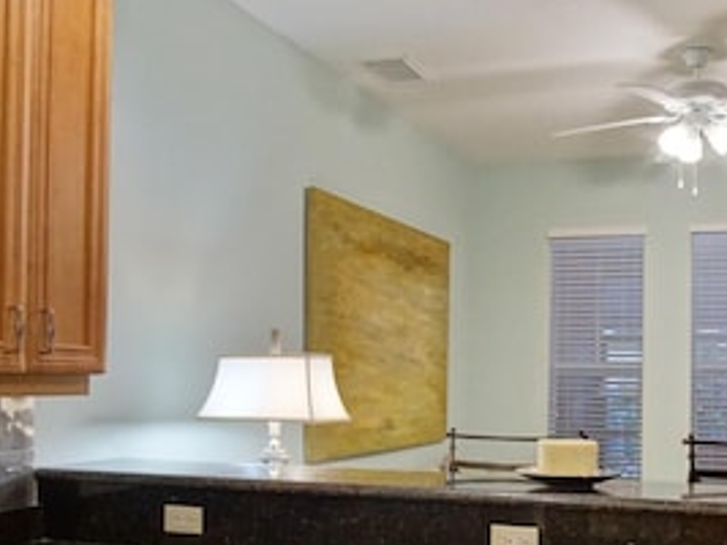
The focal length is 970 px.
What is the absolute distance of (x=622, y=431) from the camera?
573 cm

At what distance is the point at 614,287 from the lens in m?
5.83

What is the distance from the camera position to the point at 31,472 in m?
2.70

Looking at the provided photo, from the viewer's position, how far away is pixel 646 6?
3471 mm

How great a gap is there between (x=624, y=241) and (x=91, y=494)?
400cm

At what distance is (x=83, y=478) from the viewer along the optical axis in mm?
2657

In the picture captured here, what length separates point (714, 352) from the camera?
18.1 ft

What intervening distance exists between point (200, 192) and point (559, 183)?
122 inches

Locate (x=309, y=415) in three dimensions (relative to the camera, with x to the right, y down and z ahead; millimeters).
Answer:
(-164, 448, 3025)

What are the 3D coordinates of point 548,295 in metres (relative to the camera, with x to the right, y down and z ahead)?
(1.16, 0.15, 5.97)

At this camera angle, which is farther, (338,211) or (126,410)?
(338,211)

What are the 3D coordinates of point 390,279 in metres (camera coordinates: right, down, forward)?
(0.14, 0.04, 4.82)

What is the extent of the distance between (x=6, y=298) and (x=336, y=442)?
206 cm

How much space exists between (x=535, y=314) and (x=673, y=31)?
8.49 ft

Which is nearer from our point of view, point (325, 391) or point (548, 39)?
point (325, 391)

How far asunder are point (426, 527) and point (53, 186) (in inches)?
46.6

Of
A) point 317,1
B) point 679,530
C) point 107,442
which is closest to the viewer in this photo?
point 679,530

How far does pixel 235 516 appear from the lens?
252 centimetres

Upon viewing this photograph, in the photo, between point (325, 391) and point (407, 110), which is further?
point (407, 110)

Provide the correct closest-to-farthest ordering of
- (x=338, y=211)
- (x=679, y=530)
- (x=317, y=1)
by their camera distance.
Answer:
(x=679, y=530) < (x=317, y=1) < (x=338, y=211)

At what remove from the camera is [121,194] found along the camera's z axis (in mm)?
3078

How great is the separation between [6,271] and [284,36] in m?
2.02

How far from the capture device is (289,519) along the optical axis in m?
2.46
